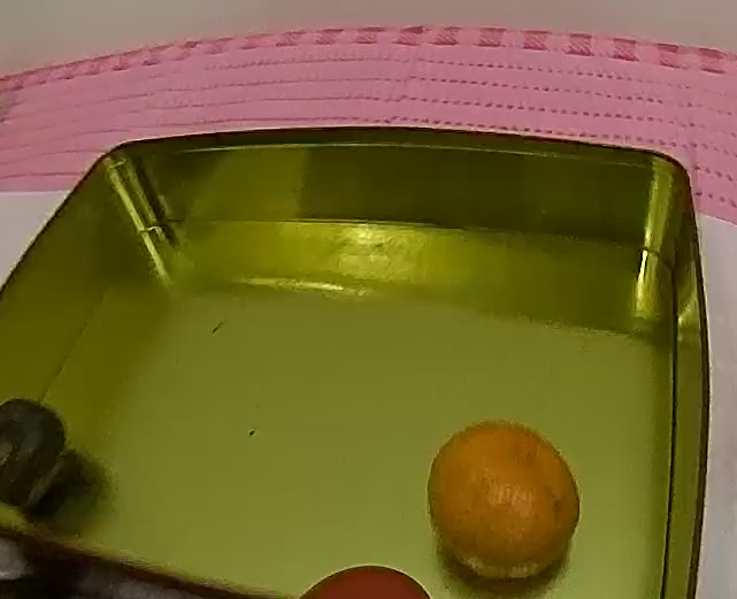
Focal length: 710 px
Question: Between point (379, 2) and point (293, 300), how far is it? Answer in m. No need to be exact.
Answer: 0.24 metres

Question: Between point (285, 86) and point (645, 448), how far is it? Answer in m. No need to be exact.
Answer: 0.29 metres

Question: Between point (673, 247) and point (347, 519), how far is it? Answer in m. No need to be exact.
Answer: 0.15 metres

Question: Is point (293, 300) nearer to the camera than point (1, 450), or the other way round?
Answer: Point (1, 450)

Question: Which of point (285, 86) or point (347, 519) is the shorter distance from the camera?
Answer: Point (347, 519)

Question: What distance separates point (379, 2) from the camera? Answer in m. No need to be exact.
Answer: 0.42 metres

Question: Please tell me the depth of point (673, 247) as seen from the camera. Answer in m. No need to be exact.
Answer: 0.24 metres

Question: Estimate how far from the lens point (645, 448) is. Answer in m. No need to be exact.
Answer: 0.21 metres

